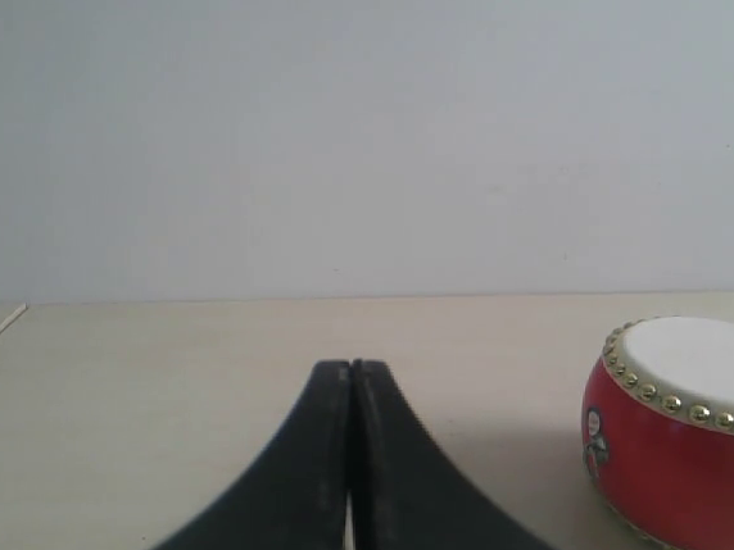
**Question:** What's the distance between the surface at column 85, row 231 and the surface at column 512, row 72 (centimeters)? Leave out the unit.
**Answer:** 45.0

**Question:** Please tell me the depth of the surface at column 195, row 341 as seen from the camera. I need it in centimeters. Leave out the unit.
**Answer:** 60.4

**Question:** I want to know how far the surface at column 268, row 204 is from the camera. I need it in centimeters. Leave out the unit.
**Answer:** 63.3

